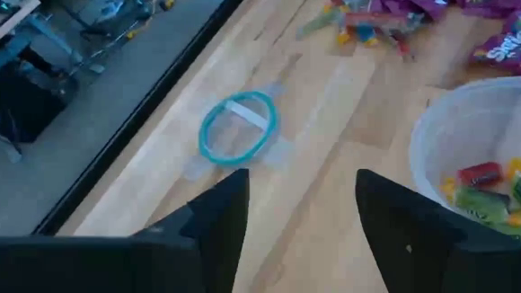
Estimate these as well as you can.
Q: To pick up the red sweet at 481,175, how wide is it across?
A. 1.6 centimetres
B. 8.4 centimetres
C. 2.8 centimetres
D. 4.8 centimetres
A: A.
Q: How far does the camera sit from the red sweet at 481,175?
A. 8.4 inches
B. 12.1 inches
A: A.
